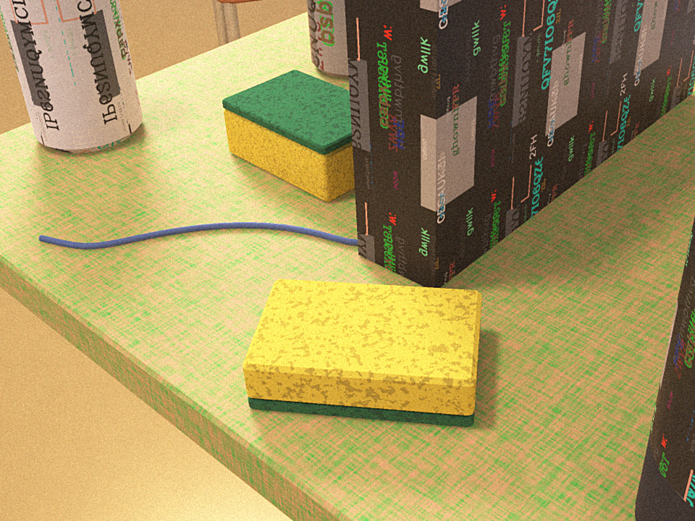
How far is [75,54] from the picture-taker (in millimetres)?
554

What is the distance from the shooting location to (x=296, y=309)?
1.329 ft

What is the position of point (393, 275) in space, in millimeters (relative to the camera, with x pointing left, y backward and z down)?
(-24, -467, 8)

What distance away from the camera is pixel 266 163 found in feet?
1.83

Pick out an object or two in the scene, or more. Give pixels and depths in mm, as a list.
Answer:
- sponge (366, 352): 378 mm

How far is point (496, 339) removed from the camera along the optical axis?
421 mm

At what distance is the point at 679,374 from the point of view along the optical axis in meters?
0.28

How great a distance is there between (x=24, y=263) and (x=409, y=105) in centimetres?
23.8

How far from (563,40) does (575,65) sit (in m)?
0.02

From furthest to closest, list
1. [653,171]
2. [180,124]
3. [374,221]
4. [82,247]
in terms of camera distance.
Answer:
[180,124], [653,171], [82,247], [374,221]

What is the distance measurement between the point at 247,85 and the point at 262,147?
139 mm

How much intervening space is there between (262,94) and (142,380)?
221 mm

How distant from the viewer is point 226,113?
1.856 ft

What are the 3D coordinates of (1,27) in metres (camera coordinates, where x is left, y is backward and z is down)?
(1.219, -3.123, -0.821)

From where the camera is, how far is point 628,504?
339 millimetres

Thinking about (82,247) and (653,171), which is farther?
(653,171)

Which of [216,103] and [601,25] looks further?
[216,103]

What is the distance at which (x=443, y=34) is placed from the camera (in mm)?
377
